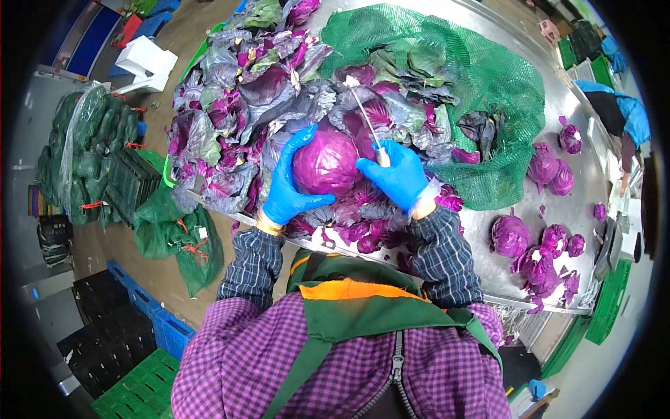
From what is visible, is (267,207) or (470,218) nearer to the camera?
(267,207)

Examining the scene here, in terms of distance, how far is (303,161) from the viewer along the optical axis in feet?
1.00

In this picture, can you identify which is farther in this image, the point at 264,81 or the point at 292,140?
the point at 264,81

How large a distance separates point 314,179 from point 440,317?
24.7 centimetres

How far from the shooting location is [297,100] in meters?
0.49

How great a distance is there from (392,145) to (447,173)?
24.0cm

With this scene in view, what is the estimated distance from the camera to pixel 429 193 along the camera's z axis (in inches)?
10.01

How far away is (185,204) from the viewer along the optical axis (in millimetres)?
720

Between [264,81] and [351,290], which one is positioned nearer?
[351,290]

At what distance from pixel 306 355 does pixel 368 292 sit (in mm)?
116

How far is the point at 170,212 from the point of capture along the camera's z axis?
1.07m

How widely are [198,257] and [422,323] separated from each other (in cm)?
143.2

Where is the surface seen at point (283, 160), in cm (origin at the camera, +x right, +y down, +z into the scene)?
(-7.5, -7.0, 31.6)

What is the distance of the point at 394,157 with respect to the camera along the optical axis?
0.938 feet

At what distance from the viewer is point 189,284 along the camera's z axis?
1.15 meters

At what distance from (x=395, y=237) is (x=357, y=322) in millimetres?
308

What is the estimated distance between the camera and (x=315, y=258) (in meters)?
0.46

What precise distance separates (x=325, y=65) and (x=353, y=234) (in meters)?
0.45

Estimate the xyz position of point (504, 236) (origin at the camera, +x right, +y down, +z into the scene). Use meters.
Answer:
(0.437, 0.075, 0.409)

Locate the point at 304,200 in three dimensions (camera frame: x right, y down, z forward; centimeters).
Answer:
(-4.2, -0.9, 32.1)

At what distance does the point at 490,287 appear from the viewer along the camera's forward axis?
497 mm

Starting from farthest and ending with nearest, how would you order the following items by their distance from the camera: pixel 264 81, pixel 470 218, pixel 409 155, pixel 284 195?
pixel 470 218 > pixel 264 81 > pixel 284 195 > pixel 409 155

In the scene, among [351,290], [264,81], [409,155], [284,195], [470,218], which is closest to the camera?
[351,290]
